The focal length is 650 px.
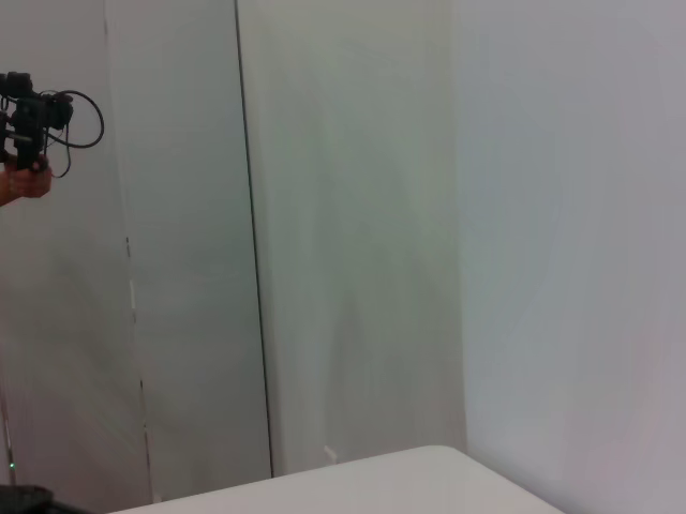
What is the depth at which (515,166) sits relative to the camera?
2.021ft

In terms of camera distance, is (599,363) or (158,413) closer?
(599,363)

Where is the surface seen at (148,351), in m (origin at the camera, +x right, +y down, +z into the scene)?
(-0.601, 0.277, 1.942)

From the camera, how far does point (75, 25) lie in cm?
166.5

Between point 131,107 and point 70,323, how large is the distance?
0.68 meters

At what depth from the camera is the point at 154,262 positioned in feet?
6.07

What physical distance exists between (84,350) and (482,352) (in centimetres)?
157.8

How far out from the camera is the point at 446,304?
0.82 metres

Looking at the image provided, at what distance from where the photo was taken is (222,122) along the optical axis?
172.9 cm

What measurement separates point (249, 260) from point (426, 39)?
1.14m

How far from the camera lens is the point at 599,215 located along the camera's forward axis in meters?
0.53

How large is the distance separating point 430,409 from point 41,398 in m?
1.54

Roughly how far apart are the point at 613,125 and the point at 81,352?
181.7cm

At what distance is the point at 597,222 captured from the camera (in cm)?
53.0

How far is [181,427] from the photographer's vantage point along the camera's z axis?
1989 millimetres

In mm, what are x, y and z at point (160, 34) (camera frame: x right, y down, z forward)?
(-488, -577, 1683)

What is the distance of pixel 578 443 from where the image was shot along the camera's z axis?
1.929ft

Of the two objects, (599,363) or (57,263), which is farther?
(57,263)

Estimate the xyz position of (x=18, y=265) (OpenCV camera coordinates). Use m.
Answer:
(-0.962, 0.018, 1.902)

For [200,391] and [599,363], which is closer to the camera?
[599,363]

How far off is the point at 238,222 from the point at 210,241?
10.0 cm
